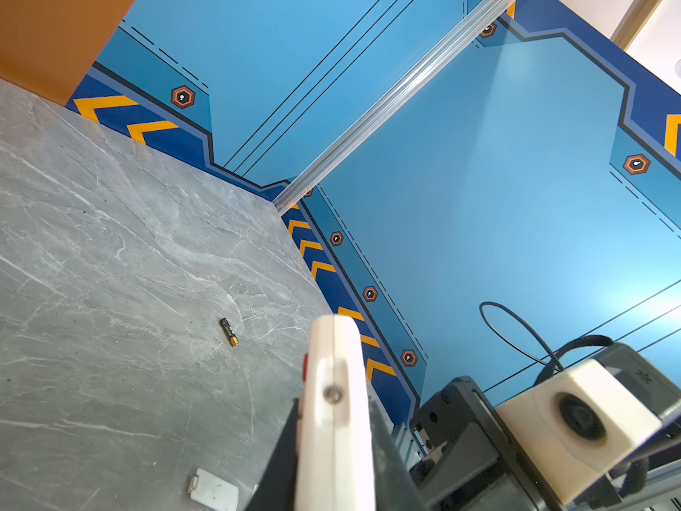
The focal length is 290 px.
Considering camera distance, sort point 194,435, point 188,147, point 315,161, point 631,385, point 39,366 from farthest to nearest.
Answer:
1. point 315,161
2. point 188,147
3. point 194,435
4. point 39,366
5. point 631,385

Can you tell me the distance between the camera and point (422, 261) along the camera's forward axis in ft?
2.673

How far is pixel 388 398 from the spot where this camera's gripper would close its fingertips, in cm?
79.7

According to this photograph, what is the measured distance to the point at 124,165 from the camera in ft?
1.543

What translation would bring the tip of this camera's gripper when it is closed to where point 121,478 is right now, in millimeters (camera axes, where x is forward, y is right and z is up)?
(154, -189, -132)

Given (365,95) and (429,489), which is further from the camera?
(365,95)

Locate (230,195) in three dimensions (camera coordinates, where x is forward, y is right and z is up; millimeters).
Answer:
(725, -282, 145)

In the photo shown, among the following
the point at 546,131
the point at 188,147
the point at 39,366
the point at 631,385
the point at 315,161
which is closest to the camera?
the point at 631,385

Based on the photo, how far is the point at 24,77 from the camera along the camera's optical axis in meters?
0.399

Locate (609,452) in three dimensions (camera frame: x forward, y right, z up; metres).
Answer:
(0.125, 0.114, -0.077)

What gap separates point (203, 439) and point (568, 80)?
1.010 metres

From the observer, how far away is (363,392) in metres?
0.070

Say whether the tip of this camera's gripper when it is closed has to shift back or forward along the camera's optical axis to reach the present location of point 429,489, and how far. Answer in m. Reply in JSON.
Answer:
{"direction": "forward", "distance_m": 0.056}

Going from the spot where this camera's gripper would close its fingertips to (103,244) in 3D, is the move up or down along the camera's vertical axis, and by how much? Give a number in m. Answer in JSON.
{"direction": "up", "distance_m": 0.063}

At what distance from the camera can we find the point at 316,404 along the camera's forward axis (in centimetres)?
6.7

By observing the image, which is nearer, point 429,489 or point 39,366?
point 429,489

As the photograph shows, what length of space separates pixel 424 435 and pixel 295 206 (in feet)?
2.803

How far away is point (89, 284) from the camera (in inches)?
12.45

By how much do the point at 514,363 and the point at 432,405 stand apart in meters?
0.630

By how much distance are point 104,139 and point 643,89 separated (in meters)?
1.107

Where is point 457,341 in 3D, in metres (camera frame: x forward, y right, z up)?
(0.764, 0.306, -0.210)

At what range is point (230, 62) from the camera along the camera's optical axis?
548 mm

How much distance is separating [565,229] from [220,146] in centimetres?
85.0

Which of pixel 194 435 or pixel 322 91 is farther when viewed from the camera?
pixel 322 91

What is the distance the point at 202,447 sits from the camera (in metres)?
0.320

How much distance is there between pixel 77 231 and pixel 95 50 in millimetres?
282

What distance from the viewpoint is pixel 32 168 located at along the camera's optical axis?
337 millimetres
